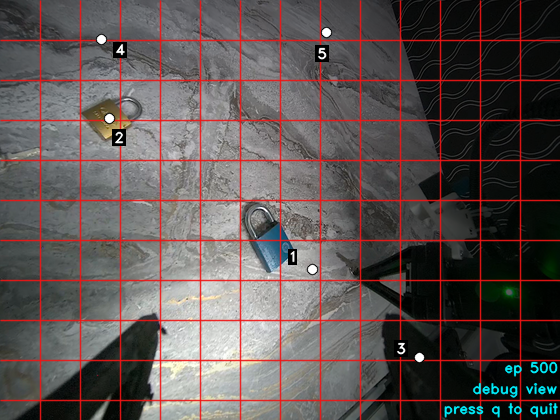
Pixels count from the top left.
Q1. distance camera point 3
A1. About 0.080 metres.

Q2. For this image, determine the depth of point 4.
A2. About 0.195 metres.

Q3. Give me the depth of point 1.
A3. About 0.281 metres.

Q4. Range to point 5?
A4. About 0.388 metres.

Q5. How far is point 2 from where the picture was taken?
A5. About 0.180 metres.

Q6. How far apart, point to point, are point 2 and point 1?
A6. About 0.241 metres.

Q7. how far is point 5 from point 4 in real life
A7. About 0.338 metres.

